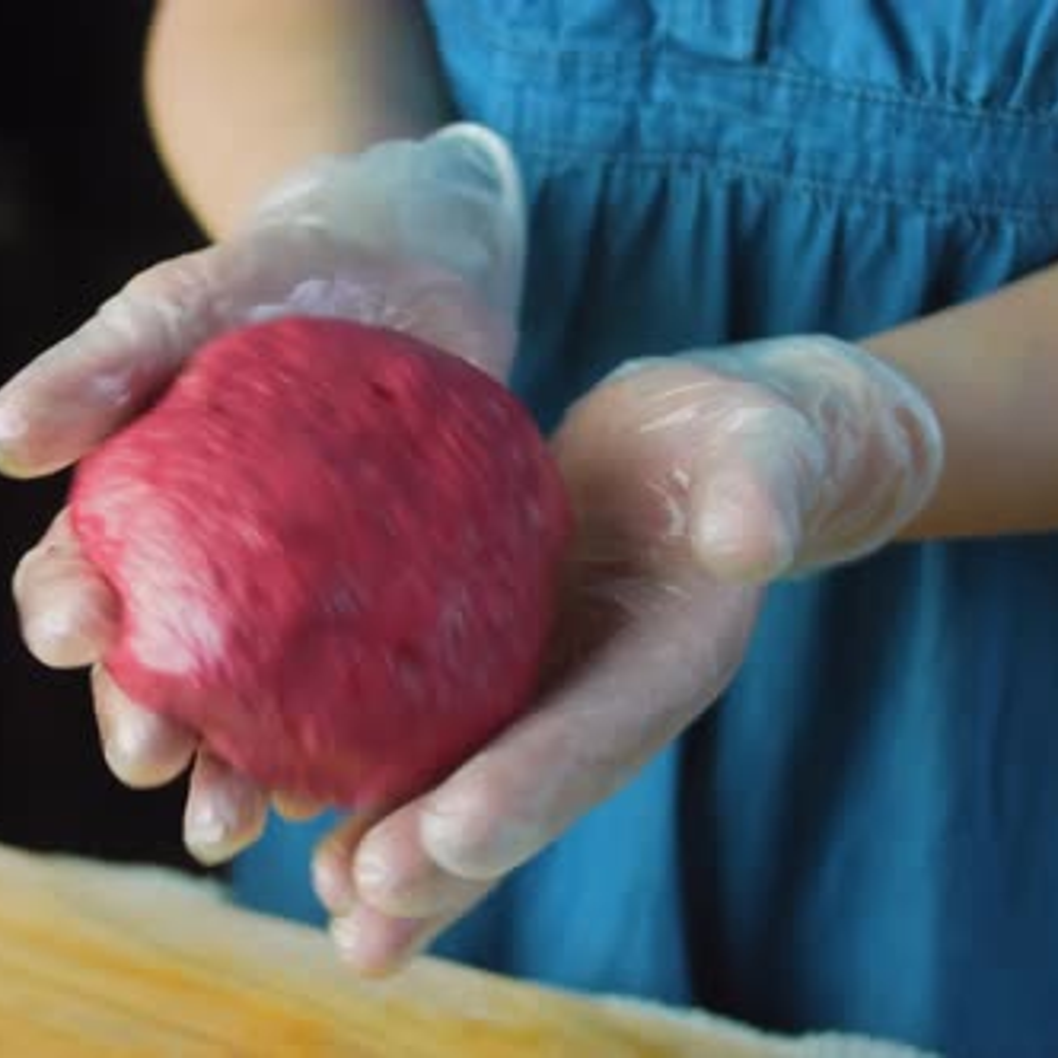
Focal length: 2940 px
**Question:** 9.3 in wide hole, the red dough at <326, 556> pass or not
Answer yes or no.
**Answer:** Yes.

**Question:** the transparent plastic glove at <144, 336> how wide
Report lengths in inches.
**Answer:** 4.1

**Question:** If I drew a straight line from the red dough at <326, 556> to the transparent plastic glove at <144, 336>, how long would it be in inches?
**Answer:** 3.4

